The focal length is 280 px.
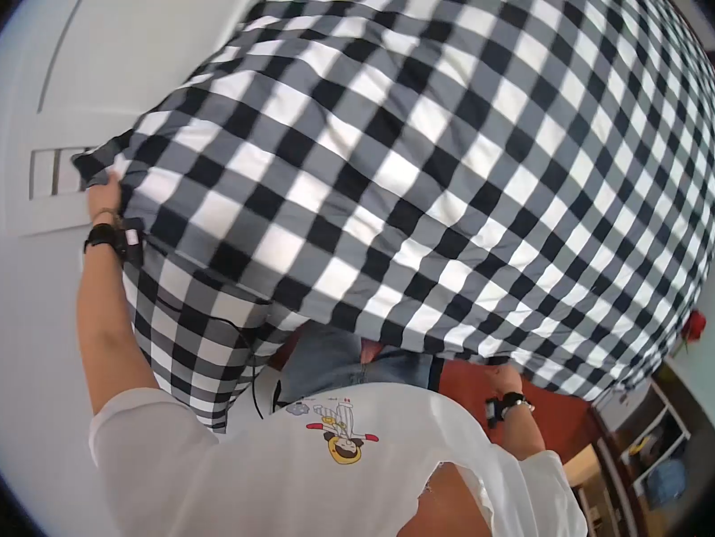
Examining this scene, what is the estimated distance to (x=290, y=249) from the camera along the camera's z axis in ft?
1.40

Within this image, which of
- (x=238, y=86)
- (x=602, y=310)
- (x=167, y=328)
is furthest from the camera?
(x=602, y=310)

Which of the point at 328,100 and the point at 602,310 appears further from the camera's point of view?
the point at 602,310

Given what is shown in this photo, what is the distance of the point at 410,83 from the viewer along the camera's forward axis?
36.9 centimetres

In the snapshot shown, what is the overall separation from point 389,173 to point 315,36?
317mm

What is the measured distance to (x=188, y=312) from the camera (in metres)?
0.43

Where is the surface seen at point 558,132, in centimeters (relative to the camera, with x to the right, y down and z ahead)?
(38.2, -25.2, 36.8)

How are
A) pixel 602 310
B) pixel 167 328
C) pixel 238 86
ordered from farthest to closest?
pixel 602 310 → pixel 167 328 → pixel 238 86

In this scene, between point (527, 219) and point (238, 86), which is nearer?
point (238, 86)

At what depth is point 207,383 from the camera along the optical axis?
50.9 centimetres

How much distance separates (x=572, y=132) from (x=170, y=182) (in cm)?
71.8

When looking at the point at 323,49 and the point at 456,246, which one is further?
the point at 456,246

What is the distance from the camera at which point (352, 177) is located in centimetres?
43.5

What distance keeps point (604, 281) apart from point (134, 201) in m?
1.01

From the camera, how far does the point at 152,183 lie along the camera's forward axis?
31.8 centimetres

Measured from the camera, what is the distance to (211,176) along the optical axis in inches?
14.81

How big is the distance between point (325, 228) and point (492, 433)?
0.54 metres

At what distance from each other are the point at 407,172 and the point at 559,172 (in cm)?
32.2

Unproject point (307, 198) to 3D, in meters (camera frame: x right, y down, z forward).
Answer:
(-0.084, -0.117, 0.444)

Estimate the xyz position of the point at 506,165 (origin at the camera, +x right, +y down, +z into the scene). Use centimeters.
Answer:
(26.7, -18.2, 41.4)

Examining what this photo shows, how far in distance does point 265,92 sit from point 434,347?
0.63 m

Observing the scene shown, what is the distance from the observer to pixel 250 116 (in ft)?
1.24

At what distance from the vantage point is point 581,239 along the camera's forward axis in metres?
0.48
